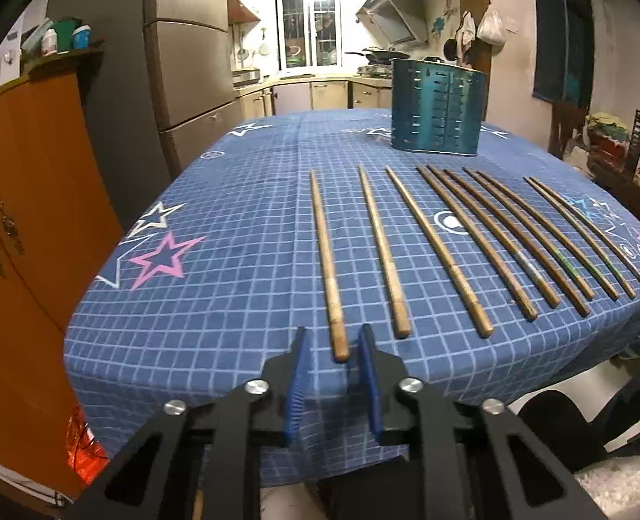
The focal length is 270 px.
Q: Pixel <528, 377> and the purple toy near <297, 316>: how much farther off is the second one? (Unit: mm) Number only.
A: No purple toy in this image
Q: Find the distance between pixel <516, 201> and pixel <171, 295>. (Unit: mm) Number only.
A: 337
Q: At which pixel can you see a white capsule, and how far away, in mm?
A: No white capsule visible
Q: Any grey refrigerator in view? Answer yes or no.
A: Yes
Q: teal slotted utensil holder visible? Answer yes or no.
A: Yes
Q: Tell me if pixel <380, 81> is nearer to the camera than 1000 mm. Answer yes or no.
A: No
